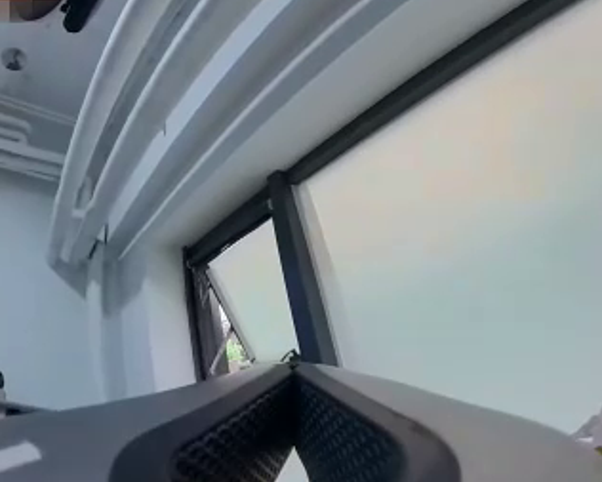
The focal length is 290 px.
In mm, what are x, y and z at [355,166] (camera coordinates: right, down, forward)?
(218, -297, 1120)

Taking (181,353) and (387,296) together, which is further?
(181,353)

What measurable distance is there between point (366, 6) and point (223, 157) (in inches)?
30.34

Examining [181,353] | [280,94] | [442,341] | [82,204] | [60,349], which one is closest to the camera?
[442,341]

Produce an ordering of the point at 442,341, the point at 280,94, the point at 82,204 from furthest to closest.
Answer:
the point at 82,204 > the point at 280,94 > the point at 442,341

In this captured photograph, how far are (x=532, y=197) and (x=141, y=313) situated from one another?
1.95m

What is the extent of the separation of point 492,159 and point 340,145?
0.57 metres

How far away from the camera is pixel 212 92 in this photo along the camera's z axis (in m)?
1.05

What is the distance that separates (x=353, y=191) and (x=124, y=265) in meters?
1.83

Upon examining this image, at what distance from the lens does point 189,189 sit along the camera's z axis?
131.6cm

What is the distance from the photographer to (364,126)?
1042mm

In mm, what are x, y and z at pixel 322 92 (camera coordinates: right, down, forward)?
(74, -499, 897)

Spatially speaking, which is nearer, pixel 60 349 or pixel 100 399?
pixel 100 399

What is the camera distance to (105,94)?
87.4 cm

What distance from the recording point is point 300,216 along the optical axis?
4.136 feet

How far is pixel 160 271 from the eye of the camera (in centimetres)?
167.4

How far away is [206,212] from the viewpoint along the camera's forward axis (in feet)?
4.86

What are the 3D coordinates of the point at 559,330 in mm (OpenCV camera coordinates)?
(688, 248, 608)

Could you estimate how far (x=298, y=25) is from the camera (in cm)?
86.4

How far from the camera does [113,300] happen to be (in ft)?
6.57

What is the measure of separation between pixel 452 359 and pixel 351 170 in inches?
30.49

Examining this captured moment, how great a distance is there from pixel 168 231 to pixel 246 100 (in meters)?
0.89
